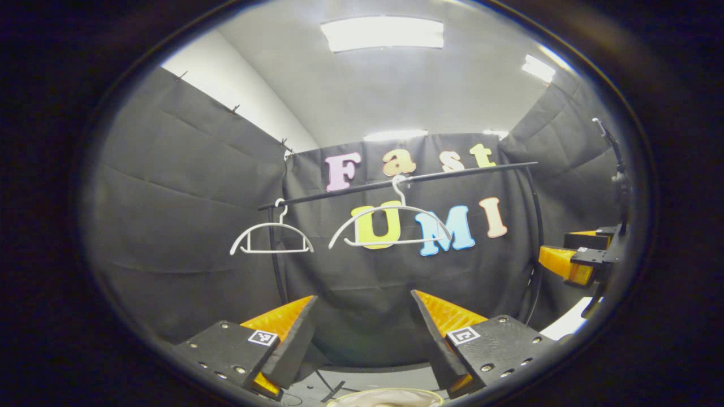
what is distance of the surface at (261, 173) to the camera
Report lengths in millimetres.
Approximately 1182 mm.
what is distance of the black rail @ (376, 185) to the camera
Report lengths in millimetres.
Approximately 528 mm.
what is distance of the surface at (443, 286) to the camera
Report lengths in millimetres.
Approximately 912 mm.
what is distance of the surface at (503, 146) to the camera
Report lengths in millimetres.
Approximately 995 mm.
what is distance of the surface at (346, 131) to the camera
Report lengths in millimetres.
Approximately 3393 mm.
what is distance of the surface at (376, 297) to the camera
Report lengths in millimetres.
Approximately 948 mm.
